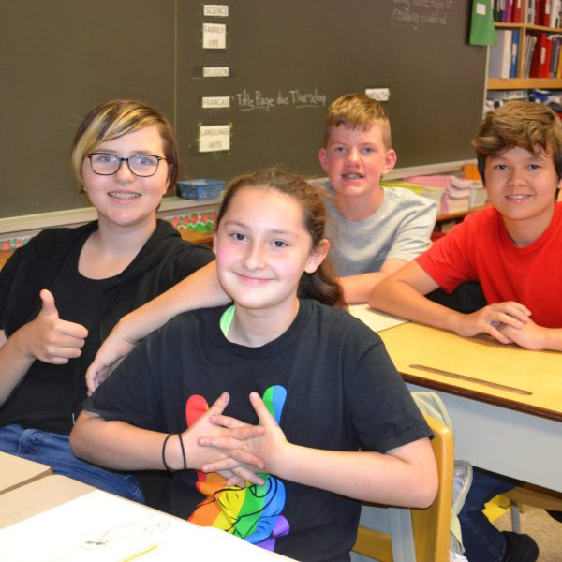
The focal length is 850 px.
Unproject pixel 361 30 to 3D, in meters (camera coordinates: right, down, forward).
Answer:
(0.45, -1.41, 4.80)

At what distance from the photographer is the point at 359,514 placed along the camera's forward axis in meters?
1.53

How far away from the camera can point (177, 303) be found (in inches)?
64.2

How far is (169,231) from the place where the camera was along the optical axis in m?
1.99

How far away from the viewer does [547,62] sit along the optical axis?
661 centimetres

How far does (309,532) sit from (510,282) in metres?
1.13

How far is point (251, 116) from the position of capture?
4164mm

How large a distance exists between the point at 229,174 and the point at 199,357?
2.67 m

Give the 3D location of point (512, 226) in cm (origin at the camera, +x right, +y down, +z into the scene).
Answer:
(63, -15, 230)

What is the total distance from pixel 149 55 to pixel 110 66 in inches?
8.8

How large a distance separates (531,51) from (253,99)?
317 centimetres

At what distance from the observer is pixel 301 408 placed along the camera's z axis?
1476mm

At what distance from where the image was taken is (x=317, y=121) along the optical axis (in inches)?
180

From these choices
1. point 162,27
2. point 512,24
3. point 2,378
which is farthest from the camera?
point 512,24

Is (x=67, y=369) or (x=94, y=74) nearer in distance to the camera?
(x=67, y=369)

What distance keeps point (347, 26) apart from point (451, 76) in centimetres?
123

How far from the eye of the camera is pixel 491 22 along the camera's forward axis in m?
5.85

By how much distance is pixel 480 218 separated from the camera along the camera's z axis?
7.92 feet

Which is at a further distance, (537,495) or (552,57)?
(552,57)

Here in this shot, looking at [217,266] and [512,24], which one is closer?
[217,266]

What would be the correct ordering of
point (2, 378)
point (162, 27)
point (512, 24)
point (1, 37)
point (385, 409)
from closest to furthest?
1. point (385, 409)
2. point (2, 378)
3. point (1, 37)
4. point (162, 27)
5. point (512, 24)

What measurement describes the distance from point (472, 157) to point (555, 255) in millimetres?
3927

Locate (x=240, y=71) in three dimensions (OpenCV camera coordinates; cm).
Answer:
(-19, -99, 405)
